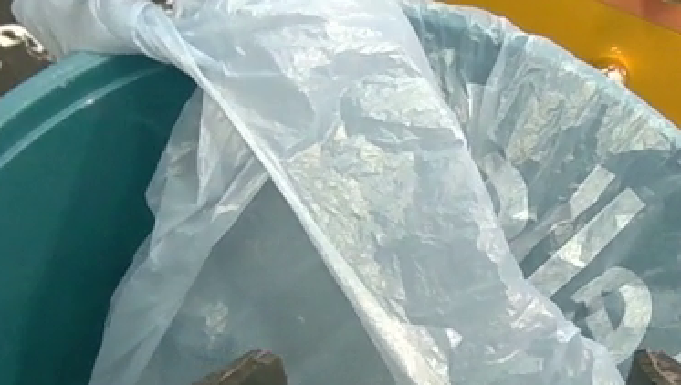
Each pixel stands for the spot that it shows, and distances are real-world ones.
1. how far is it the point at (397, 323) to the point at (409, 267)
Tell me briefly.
It's about 0.6 in.
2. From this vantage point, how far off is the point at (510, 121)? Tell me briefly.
The point at (510, 121) sits about 9.2 in away.
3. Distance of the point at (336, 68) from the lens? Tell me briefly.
About 7.6 in from the camera.
